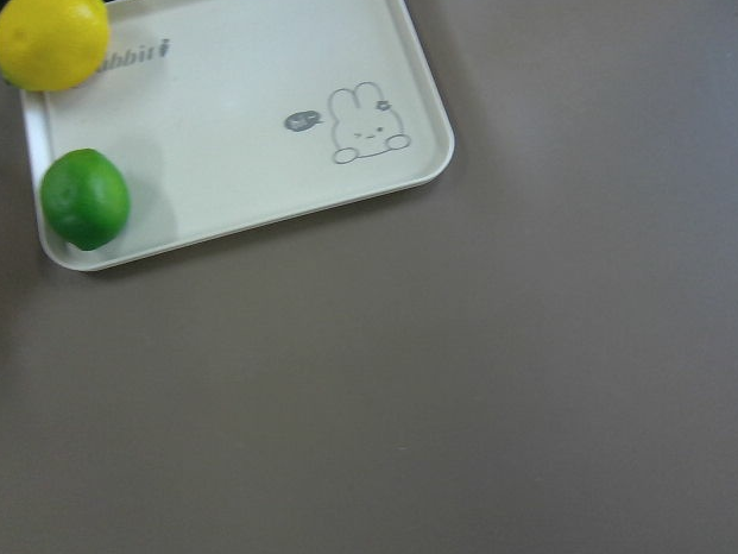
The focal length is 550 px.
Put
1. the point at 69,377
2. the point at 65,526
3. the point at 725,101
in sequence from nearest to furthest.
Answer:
1. the point at 65,526
2. the point at 69,377
3. the point at 725,101

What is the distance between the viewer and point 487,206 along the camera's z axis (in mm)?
404

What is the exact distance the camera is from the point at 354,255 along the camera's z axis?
1.308 ft

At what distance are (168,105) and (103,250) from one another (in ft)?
0.41

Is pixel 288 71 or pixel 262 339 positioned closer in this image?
pixel 262 339

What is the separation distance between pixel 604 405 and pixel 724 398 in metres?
0.08

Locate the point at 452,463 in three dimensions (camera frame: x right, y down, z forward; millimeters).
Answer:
(54, 121, 358)

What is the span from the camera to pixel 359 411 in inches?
14.52

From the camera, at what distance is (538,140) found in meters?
0.42

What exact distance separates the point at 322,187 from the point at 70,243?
179 mm

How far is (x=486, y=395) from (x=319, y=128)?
23.2 centimetres

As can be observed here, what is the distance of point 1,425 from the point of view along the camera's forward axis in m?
0.38

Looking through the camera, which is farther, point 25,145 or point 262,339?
point 25,145

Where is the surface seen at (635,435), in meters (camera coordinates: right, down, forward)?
(0.174, 0.104, 0.359)

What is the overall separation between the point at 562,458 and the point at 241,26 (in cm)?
40.5

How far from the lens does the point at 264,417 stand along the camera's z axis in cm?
37.0

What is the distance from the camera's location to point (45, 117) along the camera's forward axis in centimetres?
43.5

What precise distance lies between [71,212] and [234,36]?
0.19 meters

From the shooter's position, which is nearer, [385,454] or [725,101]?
[385,454]

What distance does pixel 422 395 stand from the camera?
37.0 cm

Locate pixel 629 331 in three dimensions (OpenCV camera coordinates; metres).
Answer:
(0.178, 0.037, 0.377)

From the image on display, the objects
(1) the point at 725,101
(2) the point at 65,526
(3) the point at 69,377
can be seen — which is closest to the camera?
(2) the point at 65,526

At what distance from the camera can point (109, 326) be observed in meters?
0.39
